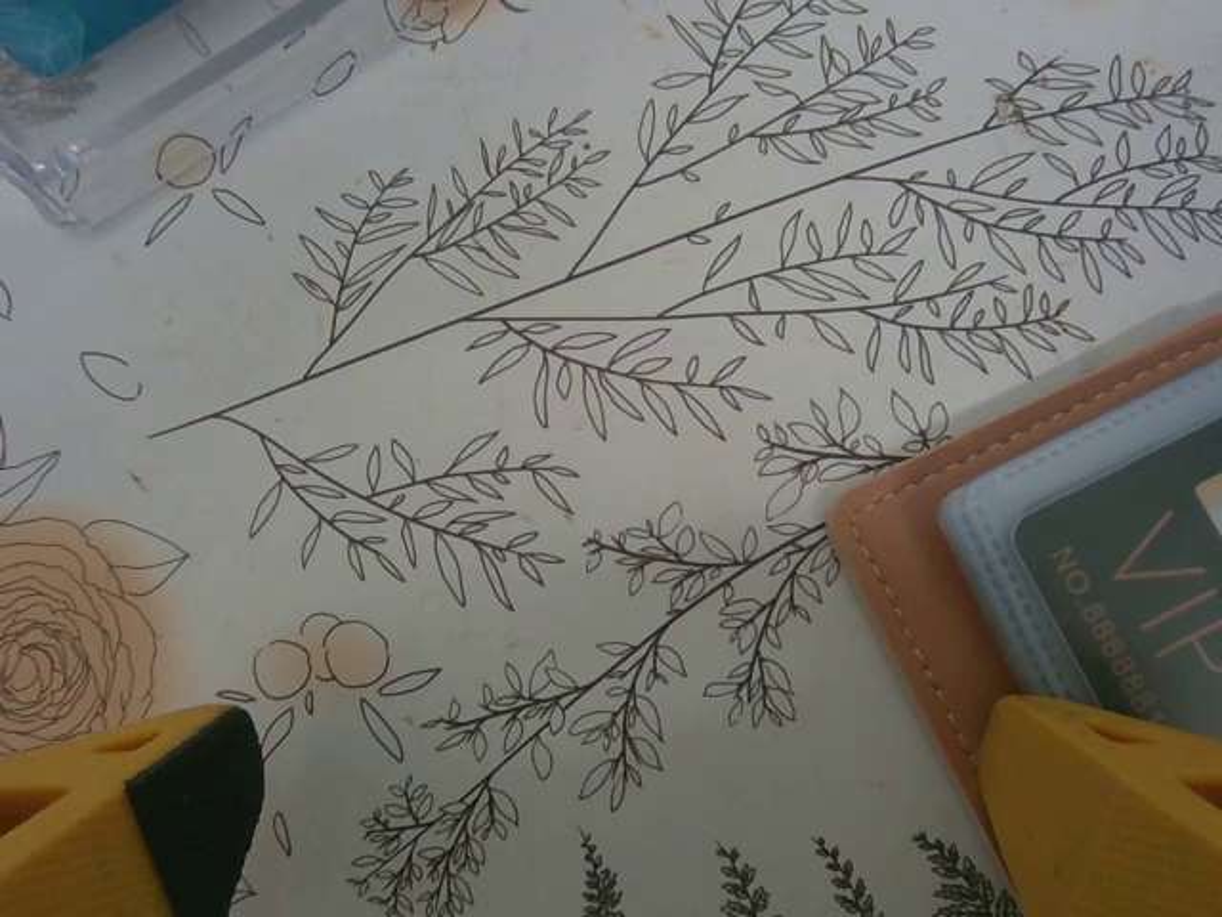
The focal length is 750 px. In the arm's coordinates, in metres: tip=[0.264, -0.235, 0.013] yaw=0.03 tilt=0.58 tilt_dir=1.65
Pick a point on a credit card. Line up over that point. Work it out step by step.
Credit card: at (1146, 575)
Spot straight below the gripper: (620, 727)
Gap right in the image: about 0.064 m
Gap up in the image: about 0.018 m
Image right, in the arm's axes = (cos(yaw), sin(yaw)) = (cos(0.03), sin(0.03)) = (1.000, 0.030)
Image up, in the arm's axes = (-sin(yaw), cos(yaw)) = (-0.030, 1.000)
Move = gap right * image right + gap up * image up = 0.064 * (1.000, 0.030) + 0.018 * (-0.030, 1.000) = (0.063, 0.020) m
New position = tip + move = (0.264, -0.235) + (0.063, 0.020) = (0.327, -0.215) m
Length of the move = sqrt(0.063^2 + 0.020^2) = 0.066 m
Lined up already (within 0.02 m)? 0.066 >= 0.02, so no
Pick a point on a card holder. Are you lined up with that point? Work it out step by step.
Card holder: at (898, 554)
Spot straight below the gripper: (620, 727)
Gap right in the image: about 0.037 m
Gap up in the image: about 0.022 m
Image right, in the arm's axes = (cos(yaw), sin(yaw)) = (cos(0.03), sin(0.03)) = (1.000, 0.030)
Image up, in the arm's axes = (-sin(yaw), cos(yaw)) = (-0.030, 1.000)
Move = gap right * image right + gap up * image up = 0.037 * (1.000, 0.030) + 0.022 * (-0.030, 1.000) = (0.036, 0.023) m
New position = tip + move = (0.264, -0.235) + (0.036, 0.023) = (0.300, -0.212) m
Length of the move = sqrt(0.036^2 + 0.023^2) = 0.043 m
Lined up (within 0.02 m)? 0.043 >= 0.02, so no
